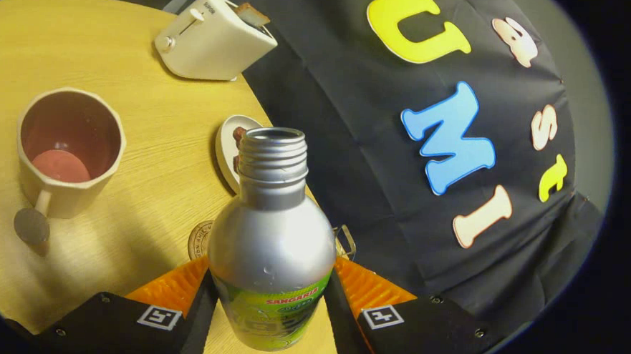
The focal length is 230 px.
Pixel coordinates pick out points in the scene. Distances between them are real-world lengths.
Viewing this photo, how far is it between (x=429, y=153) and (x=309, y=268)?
0.669 m

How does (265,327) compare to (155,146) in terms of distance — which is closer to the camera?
(265,327)

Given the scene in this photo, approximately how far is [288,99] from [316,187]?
12.71 inches

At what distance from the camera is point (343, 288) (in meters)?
0.103

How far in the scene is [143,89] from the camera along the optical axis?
0.253 metres

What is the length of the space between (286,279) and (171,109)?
330 millimetres

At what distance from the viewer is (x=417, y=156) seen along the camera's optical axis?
2.170 feet

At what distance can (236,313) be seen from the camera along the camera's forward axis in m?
0.104

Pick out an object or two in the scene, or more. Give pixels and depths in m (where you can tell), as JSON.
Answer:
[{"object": "small plate", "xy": [233, 147]}, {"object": "round coaster", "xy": [201, 239], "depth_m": 0.240}, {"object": "silver metal bottle", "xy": [273, 234], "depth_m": 0.089}, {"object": "wooden table", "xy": [26, 41]}, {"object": "cream toaster", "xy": [213, 37], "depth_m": 0.282}, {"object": "cream cup", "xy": [69, 149]}]

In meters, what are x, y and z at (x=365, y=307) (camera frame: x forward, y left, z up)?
(0.086, -0.025, -0.065)

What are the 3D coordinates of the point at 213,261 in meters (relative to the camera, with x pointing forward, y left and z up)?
(0.094, 0.045, -0.046)

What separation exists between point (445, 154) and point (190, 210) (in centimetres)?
68.8

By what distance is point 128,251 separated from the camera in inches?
6.13

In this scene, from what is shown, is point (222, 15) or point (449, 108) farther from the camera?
point (449, 108)

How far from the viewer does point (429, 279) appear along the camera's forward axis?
2.627 feet

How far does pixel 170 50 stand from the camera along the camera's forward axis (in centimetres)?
28.2

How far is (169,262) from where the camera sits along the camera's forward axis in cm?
19.0

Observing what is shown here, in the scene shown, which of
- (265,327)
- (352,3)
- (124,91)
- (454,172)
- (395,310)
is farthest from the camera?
(454,172)
